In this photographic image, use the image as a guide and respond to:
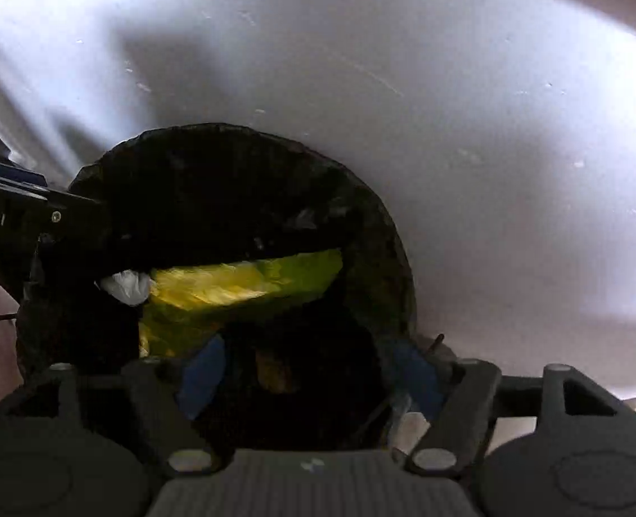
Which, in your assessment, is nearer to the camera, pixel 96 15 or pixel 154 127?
pixel 96 15

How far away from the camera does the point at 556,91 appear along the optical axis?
0.477ft

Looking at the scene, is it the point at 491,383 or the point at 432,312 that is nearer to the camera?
the point at 491,383

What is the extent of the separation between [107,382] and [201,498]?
0.143 feet

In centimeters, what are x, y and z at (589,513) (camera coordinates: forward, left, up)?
(4.0, -3.7, -3.5)

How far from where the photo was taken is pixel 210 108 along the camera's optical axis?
0.901 ft

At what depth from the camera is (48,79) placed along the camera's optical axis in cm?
34.5

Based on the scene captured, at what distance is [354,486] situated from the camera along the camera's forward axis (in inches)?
2.02

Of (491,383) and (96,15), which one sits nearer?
(491,383)

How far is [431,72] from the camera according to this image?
0.560 ft

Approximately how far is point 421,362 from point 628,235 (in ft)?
0.593

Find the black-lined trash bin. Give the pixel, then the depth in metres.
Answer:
[377, 217], 0.256 metres

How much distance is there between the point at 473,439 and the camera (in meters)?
0.063

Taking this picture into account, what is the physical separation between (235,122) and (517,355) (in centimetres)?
35.7

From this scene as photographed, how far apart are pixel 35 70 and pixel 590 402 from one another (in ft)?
1.644

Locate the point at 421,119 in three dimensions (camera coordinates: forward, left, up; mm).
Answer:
(200, -53, 70)

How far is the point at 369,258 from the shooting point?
259mm

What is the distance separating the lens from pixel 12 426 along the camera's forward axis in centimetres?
5.4
